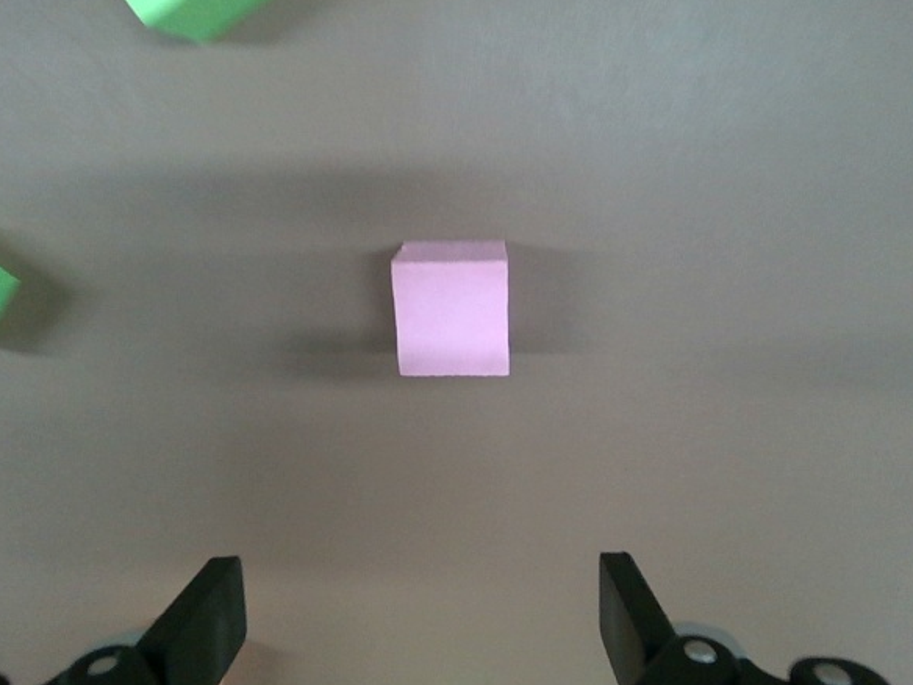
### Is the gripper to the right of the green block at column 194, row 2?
yes

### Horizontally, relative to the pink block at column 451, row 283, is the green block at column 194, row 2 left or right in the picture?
left

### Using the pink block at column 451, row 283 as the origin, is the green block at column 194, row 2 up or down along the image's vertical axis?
up

